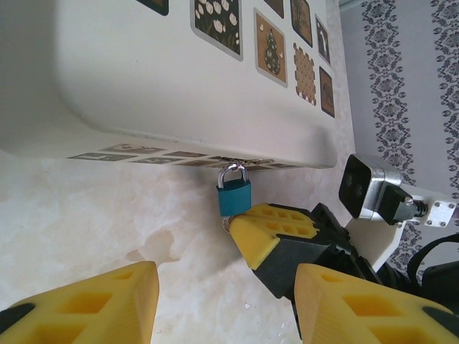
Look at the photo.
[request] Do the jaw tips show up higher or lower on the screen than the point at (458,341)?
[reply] higher
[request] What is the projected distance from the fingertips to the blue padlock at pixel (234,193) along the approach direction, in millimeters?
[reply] 101 millimeters
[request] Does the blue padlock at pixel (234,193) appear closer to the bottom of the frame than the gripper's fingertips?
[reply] no
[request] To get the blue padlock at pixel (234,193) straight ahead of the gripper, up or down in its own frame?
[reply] down
